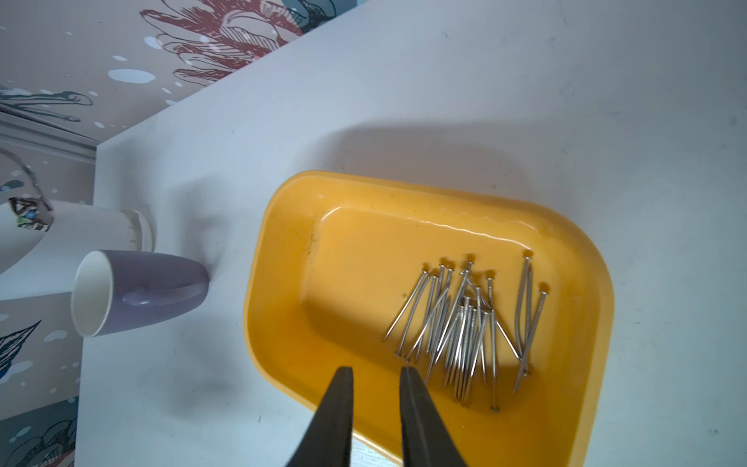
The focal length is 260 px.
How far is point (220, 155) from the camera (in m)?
0.357
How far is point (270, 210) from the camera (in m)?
0.222
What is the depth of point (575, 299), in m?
0.167
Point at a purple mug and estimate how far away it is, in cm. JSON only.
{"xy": [133, 289], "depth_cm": 25.5}
